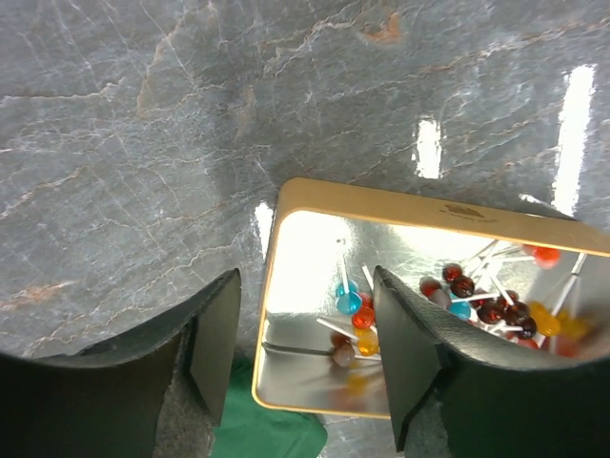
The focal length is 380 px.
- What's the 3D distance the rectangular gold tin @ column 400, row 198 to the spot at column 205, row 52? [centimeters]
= 12.0
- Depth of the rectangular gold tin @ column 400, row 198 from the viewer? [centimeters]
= 19.7
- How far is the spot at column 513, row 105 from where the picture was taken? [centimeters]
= 19.3
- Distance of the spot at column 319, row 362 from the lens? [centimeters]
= 24.5
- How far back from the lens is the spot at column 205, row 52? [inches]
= 6.9
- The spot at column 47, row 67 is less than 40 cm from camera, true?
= yes
